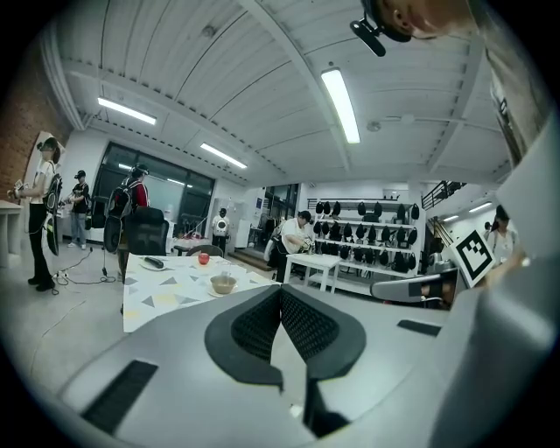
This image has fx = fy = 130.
farther of point (x=333, y=152) and point (x=371, y=113):
point (x=333, y=152)
viewer distance to point (x=286, y=135) (meters):
2.33
camera depth of point (x=234, y=189) (meters):
4.85
measured depth of point (x=304, y=139) (meters):
2.37
Euclidean point (x=371, y=113)–point (x=333, y=152) (meters):
1.27
camera range to point (x=350, y=244) (meters):
2.28
point (x=360, y=265) range from camera (meters):
2.13
